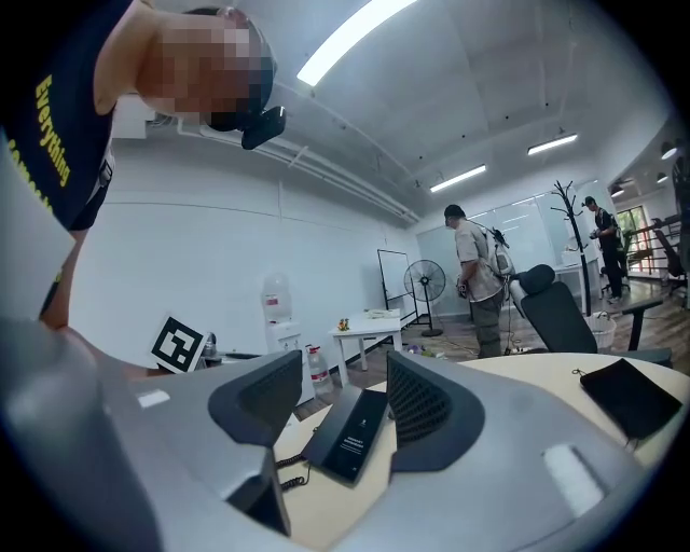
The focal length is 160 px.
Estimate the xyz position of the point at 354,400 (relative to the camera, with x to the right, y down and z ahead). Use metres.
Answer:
(0.022, 0.280, 0.306)

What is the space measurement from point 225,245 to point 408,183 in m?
4.299

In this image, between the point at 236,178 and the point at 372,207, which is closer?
the point at 236,178

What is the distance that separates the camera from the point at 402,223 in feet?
15.073

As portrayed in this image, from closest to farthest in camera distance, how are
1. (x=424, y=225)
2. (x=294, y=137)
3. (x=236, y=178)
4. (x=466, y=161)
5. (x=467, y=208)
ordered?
(x=236, y=178) → (x=294, y=137) → (x=466, y=161) → (x=467, y=208) → (x=424, y=225)

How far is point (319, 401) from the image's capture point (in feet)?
4.647

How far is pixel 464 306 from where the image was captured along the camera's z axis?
3593 millimetres

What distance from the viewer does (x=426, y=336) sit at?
2762mm

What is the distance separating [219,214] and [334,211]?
1772 mm

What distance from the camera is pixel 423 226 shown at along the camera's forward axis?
4.361m

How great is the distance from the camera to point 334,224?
2628 millimetres

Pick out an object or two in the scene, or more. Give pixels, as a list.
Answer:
- phone (350, 431)

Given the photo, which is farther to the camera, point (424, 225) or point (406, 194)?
point (424, 225)

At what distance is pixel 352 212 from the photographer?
303.2cm

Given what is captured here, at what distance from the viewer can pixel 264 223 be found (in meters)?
1.804

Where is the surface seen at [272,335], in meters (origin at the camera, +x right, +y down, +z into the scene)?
(-0.683, 0.587, 1.416)

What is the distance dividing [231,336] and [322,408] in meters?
1.127

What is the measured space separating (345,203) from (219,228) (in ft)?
7.224
